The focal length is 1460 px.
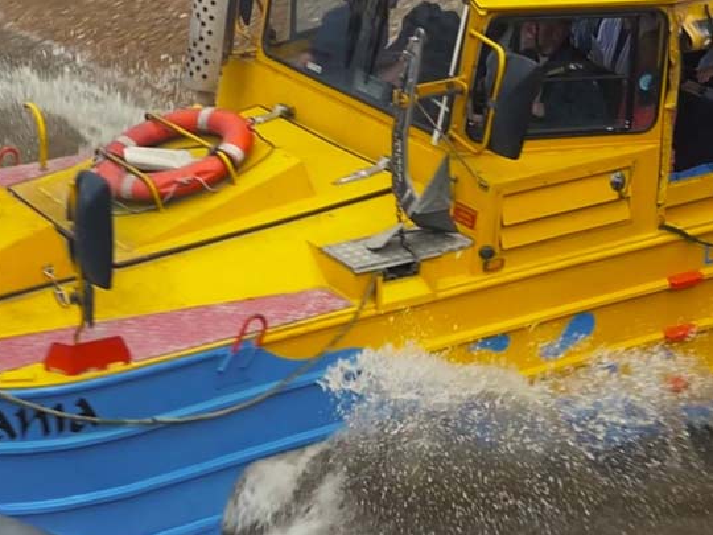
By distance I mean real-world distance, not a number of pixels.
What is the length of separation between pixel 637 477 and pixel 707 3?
7.17 feet

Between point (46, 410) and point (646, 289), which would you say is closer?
point (46, 410)

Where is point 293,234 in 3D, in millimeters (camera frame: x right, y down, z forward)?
(-243, -128, 5685)

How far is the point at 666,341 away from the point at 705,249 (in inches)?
16.5

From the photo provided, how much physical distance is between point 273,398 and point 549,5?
1.78 metres

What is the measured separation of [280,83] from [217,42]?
444 mm

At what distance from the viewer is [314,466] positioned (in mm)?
5615

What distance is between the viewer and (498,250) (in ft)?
18.3

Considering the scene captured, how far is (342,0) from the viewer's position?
622 centimetres

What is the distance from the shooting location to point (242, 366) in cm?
519

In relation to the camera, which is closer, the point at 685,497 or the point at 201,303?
the point at 201,303

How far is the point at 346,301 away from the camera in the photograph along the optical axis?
213 inches

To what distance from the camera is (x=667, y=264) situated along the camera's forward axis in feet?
19.6

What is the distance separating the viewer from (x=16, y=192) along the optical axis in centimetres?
607

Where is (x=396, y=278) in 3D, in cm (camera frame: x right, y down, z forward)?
(15, 4, 550)

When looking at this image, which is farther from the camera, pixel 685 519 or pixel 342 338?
pixel 685 519

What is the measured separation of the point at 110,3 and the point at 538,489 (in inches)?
326

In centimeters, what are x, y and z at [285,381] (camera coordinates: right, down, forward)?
(-25, 41, 529)

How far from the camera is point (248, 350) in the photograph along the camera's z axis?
5.17m

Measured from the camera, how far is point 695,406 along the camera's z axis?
625 centimetres

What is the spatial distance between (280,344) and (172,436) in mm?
501
